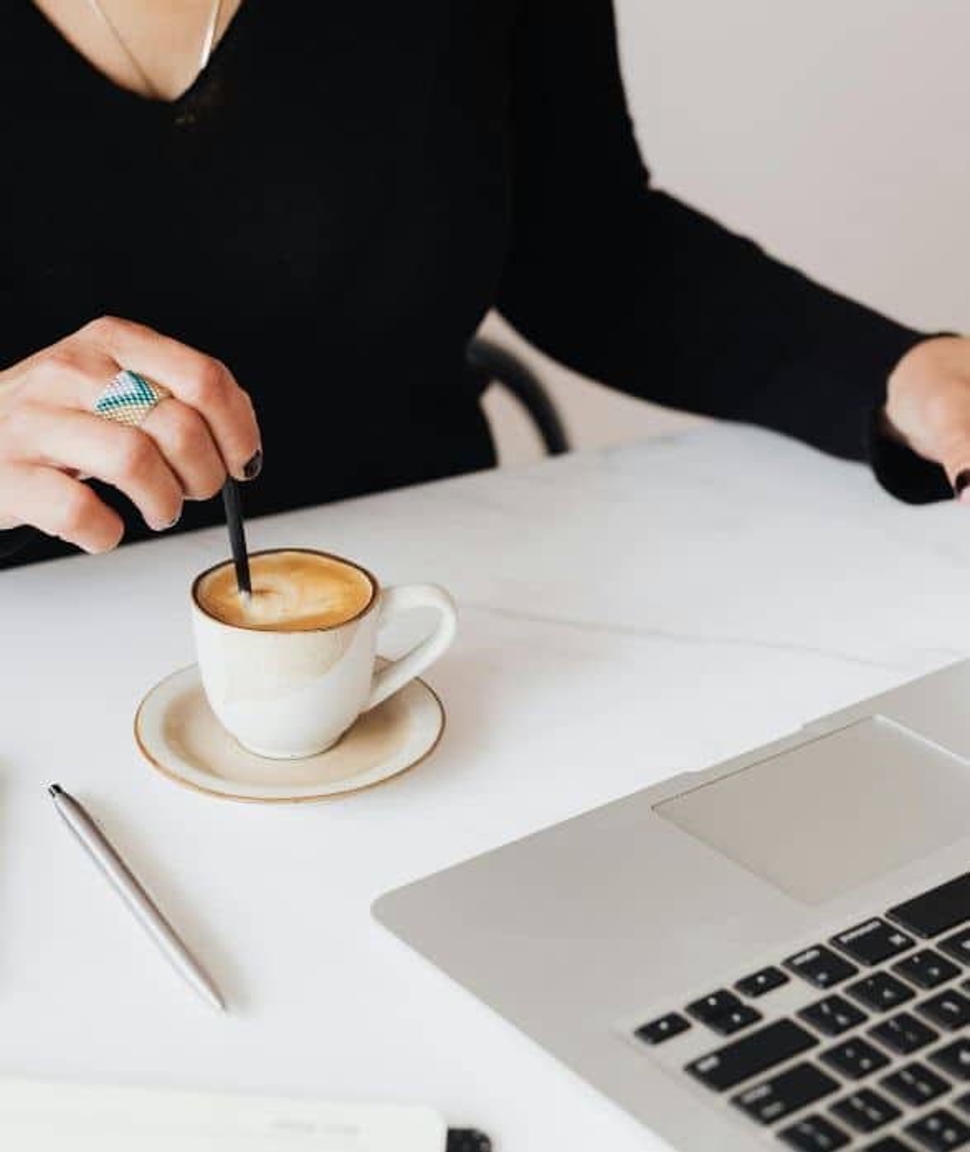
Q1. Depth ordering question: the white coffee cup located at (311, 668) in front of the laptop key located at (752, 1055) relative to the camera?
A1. No.

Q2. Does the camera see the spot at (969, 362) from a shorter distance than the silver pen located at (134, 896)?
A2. No.

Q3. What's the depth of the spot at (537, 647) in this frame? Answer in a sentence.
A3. I'd say 105.2 cm.

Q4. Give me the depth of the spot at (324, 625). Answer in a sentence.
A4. That's 93.4 cm.

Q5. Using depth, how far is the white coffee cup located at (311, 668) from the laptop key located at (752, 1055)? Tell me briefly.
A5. Roughly 23.8 cm.

